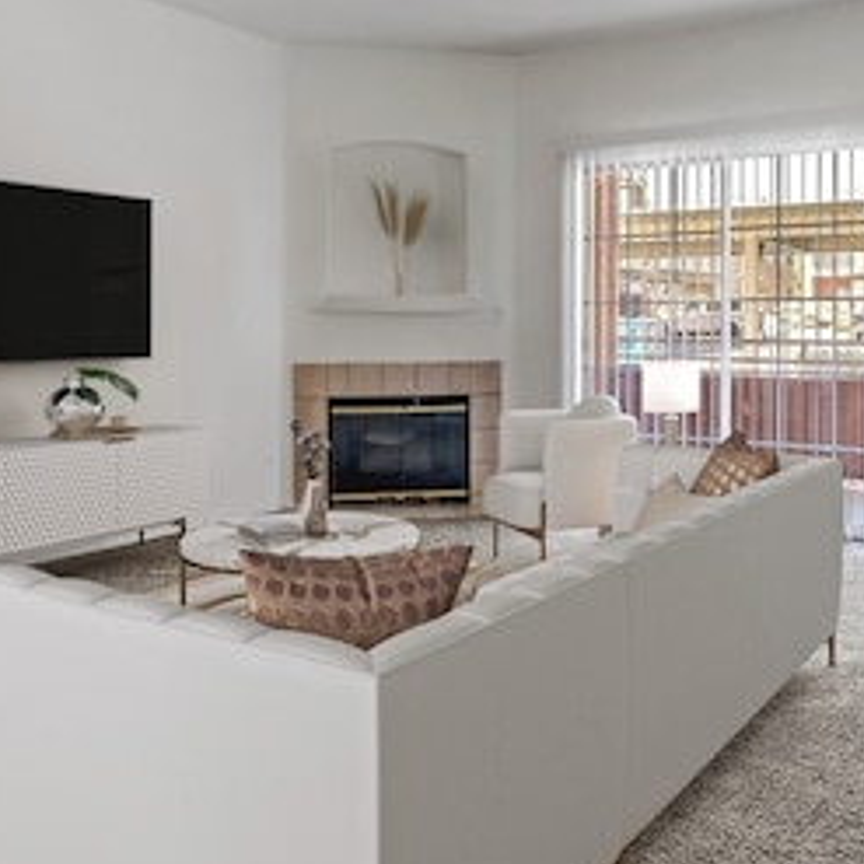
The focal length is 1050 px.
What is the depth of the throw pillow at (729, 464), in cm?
335.7
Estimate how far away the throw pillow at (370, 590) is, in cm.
171.6
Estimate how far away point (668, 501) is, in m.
3.37
